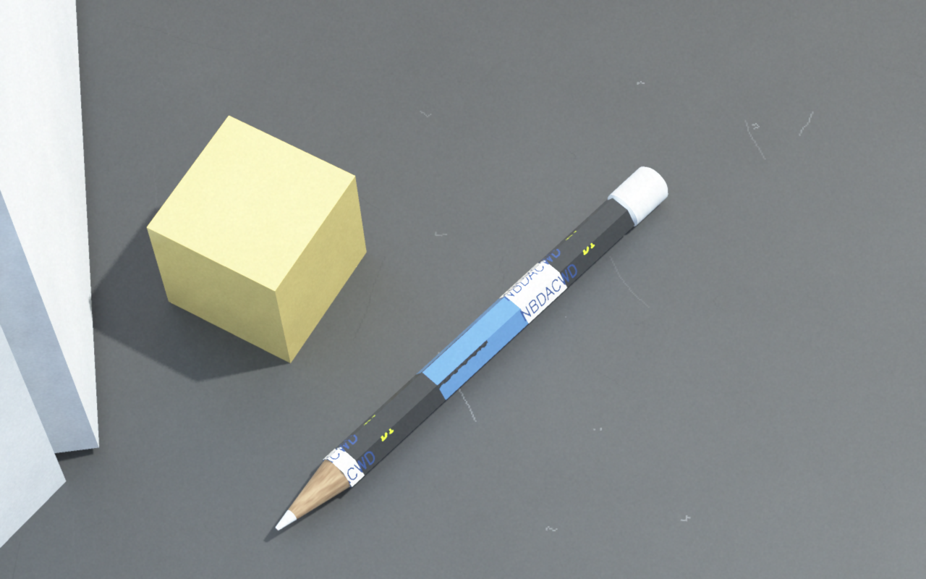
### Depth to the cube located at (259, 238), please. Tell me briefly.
The estimated depth of the cube located at (259, 238) from the camera is 0.625 m.

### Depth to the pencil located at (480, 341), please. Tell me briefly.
The estimated depth of the pencil located at (480, 341) from the camera is 0.640 m.

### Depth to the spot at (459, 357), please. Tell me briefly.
The estimated depth of the spot at (459, 357) from the camera is 0.638 m.

